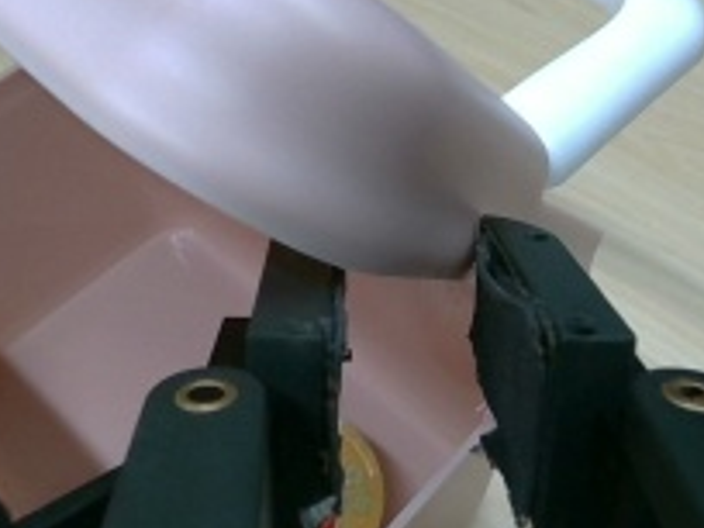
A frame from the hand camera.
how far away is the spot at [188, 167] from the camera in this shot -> 8 cm
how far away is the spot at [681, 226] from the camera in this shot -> 38 cm
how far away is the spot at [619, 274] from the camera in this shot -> 36 cm
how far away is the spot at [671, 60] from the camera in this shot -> 12 cm
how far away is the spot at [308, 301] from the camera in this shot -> 8 cm
